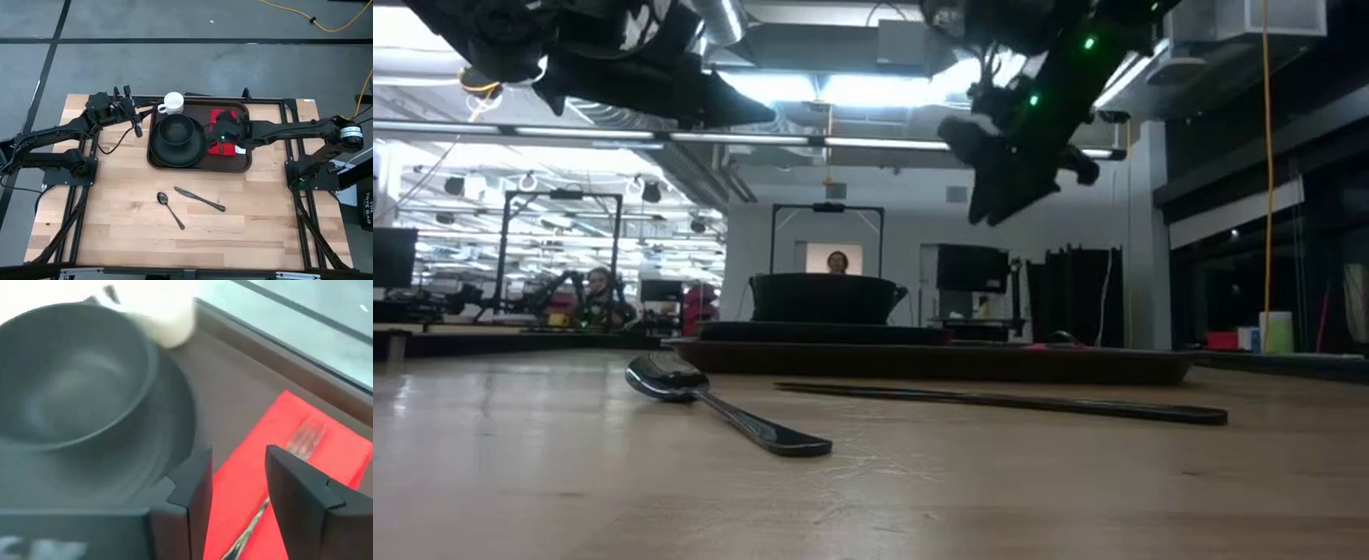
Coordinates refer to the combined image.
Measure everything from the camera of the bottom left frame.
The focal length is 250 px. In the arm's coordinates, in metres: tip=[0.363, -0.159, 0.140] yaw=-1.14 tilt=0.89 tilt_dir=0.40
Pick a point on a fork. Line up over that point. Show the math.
Fork: pixel (300, 442)
Where the gripper would land: (219, 516)
Error right in the picture ≈ 0.087 m
Error up in the picture ≈ 0.075 m
Picture right, in the arm's axes = (cos(yaw), sin(yaw)) = (cos(-1.14), sin(-1.14)) = (0.418, -0.909)
Picture up, in the arm's axes = (-sin(yaw), cos(yaw)) = (0.909, 0.418)
Move = error right × picture right + error up × picture up = 0.087 × (0.418, -0.909) + 0.075 × (0.909, 0.418) = (0.105, -0.048) m
Goal = tip + move = (0.363, -0.159) + (0.105, -0.048) = (0.468, -0.207) m
Length of the move = √(0.105² + (-0.048)²) = 0.115 m
Lined up to begin with (within 0.02 m)? 0.115 ≥ 0.02, so no
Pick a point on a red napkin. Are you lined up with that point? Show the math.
Red napkin: pixel (339, 456)
Where the gripper would land: (219, 516)
Error right in the picture ≈ 0.127 m
Error up in the picture ≈ 0.061 m
Picture right, in the arm's axes = (cos(yaw), sin(yaw)) = (cos(-1.14), sin(-1.14)) = (0.418, -0.909)
Picture up, in the arm's axes = (-sin(yaw), cos(yaw)) = (0.909, 0.418)
Move = error right × picture right + error up × picture up = 0.127 × (0.418, -0.909) + 0.061 × (0.909, 0.418) = (0.109, -0.090) m
Goal = tip + move = (0.363, -0.159) + (0.109, -0.090) = (0.472, -0.249) m
Length of the move = √(0.109² + (-0.090)²) = 0.141 m
Lined up (within 0.02 m)? 0.141 ≥ 0.02, so no
